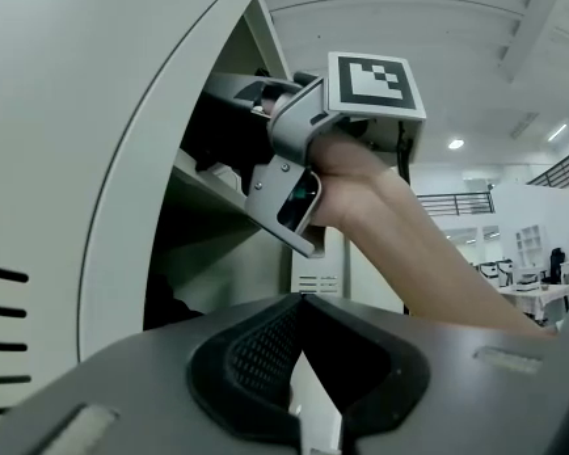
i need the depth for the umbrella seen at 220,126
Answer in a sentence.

The umbrella seen at 220,126 sits about 16 cm away.

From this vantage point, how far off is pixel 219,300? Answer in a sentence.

Its depth is about 35 cm.

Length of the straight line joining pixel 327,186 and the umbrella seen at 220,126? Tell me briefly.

About 11 cm.

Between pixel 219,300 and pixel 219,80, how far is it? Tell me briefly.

Roughly 34 cm.

